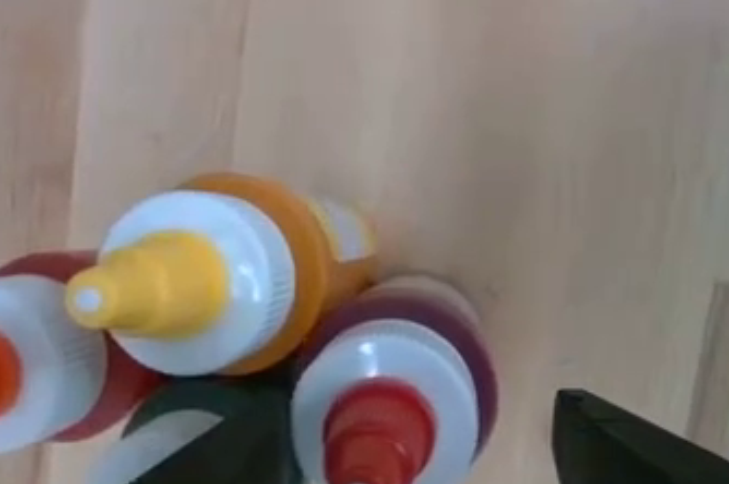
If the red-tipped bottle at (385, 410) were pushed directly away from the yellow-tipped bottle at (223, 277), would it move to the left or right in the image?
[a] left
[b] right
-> b
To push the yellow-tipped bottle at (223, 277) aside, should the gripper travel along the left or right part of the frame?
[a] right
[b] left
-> b
